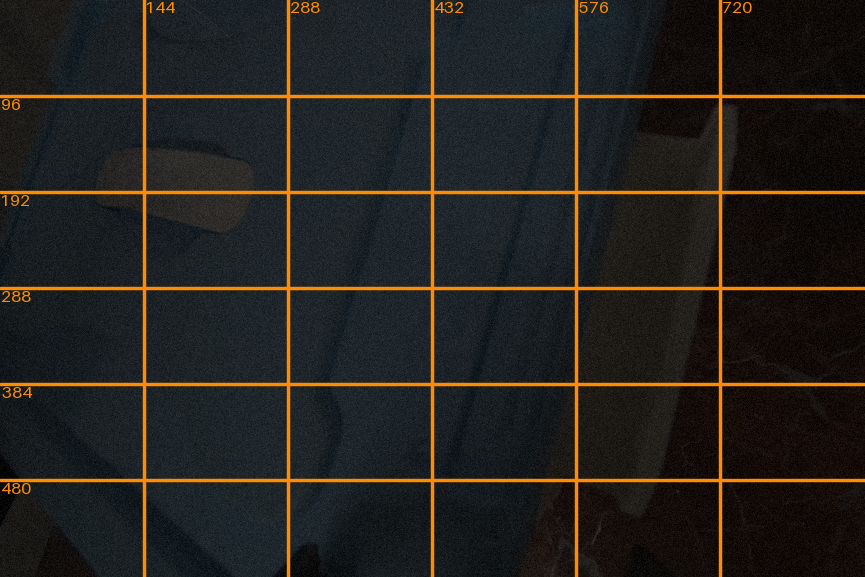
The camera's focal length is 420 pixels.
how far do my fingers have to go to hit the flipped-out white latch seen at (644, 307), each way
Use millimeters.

right 47; up 41; forward 37

